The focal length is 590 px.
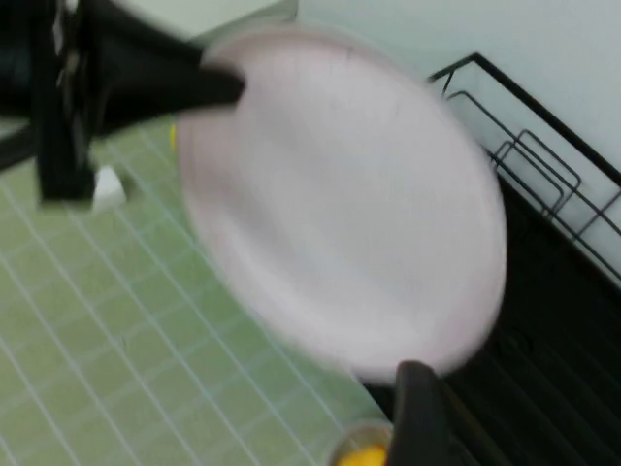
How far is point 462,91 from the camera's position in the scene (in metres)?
0.673

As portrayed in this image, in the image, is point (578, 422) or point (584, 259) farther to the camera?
point (584, 259)

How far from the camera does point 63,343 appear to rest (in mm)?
541

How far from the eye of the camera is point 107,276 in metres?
0.578

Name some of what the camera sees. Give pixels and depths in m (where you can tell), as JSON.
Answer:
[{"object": "rack", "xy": [543, 165], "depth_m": 0.622}, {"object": "plate", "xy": [349, 194]}]

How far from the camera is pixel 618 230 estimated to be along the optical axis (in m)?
0.585

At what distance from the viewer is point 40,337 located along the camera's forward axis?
0.541 meters

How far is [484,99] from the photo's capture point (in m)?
0.657

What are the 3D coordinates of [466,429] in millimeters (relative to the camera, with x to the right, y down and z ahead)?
(138, 161, 520)

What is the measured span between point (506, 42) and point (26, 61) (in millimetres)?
507

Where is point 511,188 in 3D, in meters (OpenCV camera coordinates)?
(0.224, -0.063, 0.651)

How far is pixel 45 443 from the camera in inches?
19.55

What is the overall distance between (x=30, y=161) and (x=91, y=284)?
0.168 m

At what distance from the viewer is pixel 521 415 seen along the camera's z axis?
53.4 cm

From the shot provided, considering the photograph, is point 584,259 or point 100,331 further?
point 584,259

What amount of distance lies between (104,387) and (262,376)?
5.49 inches

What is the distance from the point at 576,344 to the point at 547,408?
7.5 cm

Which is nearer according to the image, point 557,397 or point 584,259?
point 557,397
